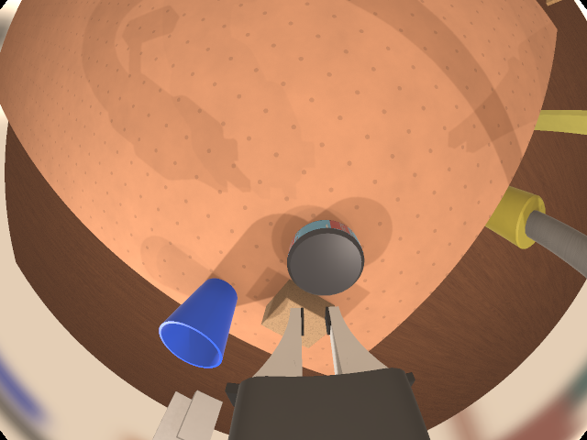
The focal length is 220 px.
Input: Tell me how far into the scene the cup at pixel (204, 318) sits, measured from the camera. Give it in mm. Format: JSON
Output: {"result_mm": 210}
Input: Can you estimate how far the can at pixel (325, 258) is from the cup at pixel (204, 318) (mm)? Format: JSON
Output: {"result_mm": 145}
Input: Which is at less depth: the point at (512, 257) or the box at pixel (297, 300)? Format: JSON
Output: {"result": "box at pixel (297, 300)"}
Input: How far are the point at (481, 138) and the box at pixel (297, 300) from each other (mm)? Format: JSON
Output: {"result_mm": 311}
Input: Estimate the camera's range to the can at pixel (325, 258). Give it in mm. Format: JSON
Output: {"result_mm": 231}
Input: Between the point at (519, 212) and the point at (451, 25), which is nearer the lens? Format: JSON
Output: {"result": "point at (451, 25)"}
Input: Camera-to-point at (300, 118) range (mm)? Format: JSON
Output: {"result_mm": 221}
